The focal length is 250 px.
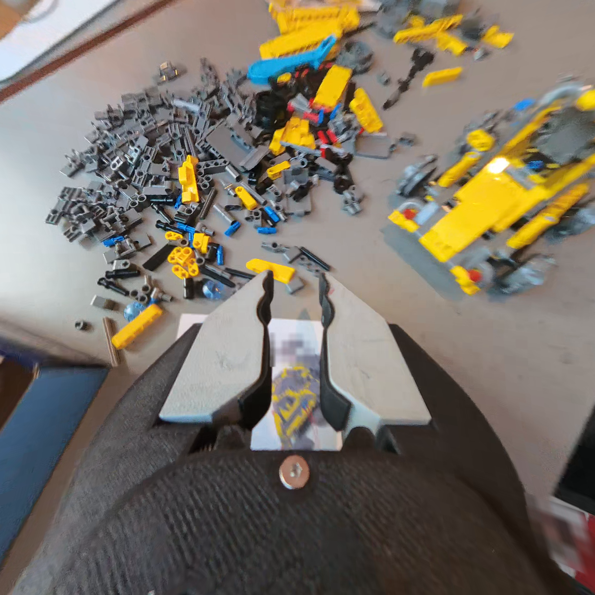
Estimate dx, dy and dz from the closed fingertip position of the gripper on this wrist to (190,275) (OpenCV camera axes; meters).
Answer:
(-0.087, -0.003, 0.053)

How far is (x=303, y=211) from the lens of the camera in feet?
0.704

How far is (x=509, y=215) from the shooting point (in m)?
0.174

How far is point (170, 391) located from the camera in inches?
2.73

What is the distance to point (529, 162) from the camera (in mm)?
171

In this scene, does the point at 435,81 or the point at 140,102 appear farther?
the point at 435,81

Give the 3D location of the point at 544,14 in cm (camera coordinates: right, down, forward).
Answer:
(31.1, -35.6, 31.4)

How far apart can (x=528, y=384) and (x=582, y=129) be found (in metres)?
0.177

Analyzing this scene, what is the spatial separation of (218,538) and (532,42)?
520 mm

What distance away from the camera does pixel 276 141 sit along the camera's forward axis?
243 millimetres

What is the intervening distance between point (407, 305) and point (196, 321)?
0.169m

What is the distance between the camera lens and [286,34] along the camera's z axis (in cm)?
28.0

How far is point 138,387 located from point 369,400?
6.5cm

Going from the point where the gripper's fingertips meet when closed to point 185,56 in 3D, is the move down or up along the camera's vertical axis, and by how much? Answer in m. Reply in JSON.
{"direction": "up", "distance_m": 0.259}

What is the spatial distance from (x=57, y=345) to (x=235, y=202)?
0.171 metres

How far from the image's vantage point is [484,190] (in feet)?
0.574

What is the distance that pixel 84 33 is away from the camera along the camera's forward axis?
290mm

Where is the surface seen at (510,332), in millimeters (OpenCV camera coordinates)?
(168, 28, 197)

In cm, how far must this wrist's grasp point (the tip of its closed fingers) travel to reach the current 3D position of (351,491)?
11.8

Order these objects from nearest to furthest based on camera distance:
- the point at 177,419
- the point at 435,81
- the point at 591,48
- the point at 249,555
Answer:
the point at 249,555, the point at 177,419, the point at 435,81, the point at 591,48

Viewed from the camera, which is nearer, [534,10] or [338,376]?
[338,376]

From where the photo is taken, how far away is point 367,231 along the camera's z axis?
0.222m

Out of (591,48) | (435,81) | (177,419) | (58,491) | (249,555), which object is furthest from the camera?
(591,48)

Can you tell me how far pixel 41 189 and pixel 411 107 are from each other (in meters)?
0.371

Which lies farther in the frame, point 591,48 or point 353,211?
point 591,48

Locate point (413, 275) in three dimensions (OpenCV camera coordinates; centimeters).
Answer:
(9.7, -1.9, 21.0)

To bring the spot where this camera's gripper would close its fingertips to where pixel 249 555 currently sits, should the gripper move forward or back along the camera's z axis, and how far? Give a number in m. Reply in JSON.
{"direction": "back", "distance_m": 0.112}
